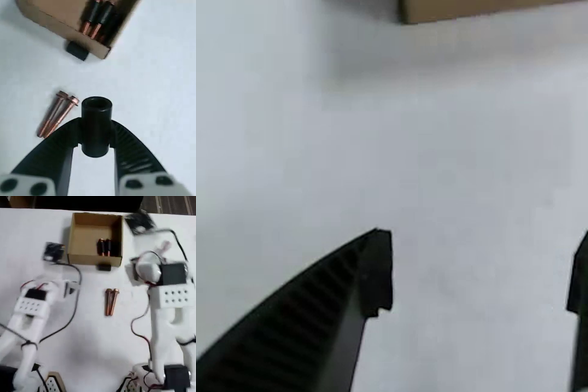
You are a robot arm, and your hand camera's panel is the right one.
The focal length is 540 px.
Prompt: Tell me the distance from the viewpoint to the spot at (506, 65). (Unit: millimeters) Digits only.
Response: 203

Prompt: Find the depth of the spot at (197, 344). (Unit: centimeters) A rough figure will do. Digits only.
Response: 19

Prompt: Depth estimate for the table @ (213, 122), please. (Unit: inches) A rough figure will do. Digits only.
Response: 8

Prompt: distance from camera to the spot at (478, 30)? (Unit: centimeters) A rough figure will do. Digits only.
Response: 21

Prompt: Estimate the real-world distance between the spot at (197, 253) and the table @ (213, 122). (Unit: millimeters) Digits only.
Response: 49

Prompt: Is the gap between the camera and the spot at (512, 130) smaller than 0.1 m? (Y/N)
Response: N.

